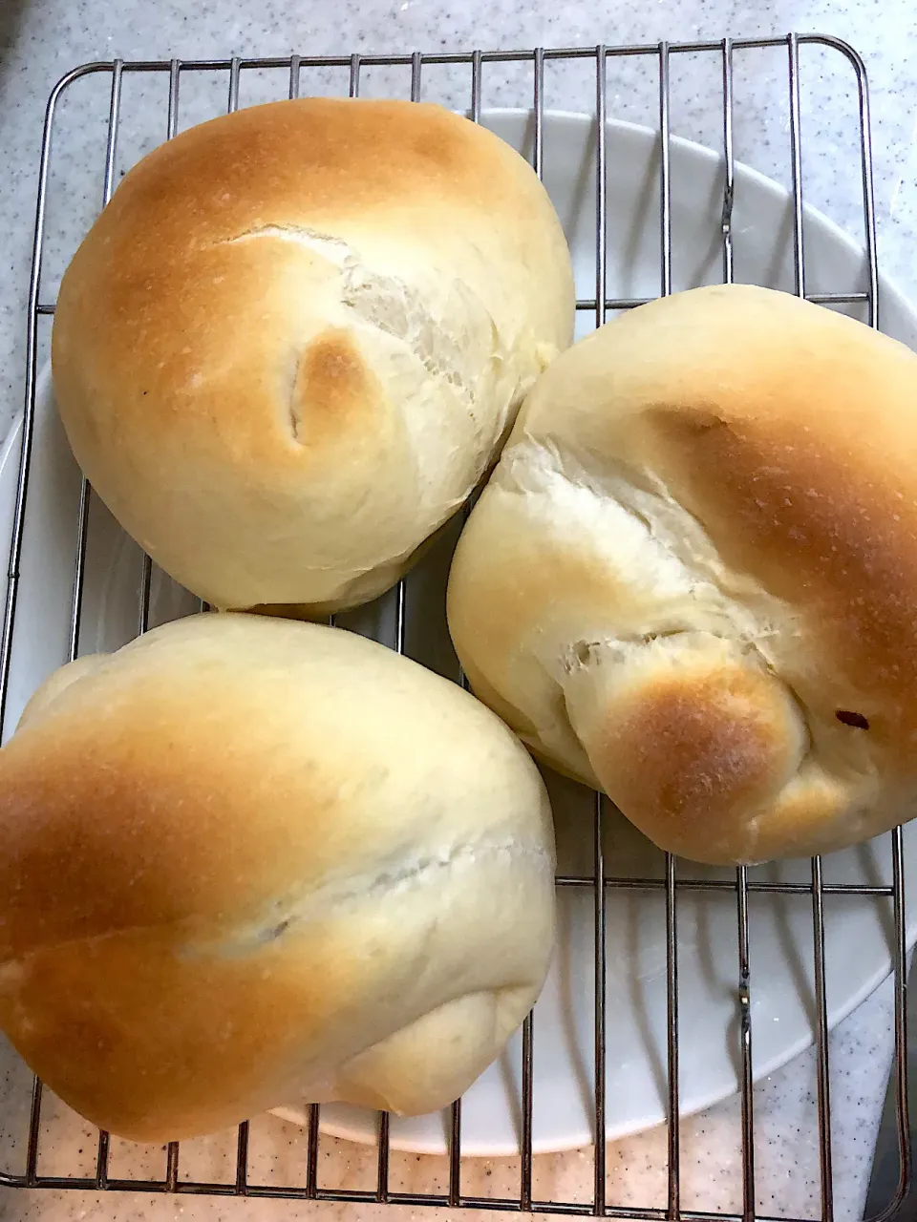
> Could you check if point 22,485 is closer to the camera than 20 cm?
No.
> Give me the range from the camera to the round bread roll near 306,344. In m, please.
0.271
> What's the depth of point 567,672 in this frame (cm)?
27.5
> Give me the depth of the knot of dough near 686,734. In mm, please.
258
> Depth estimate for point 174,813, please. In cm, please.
25.0
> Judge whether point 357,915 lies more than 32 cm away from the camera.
No.
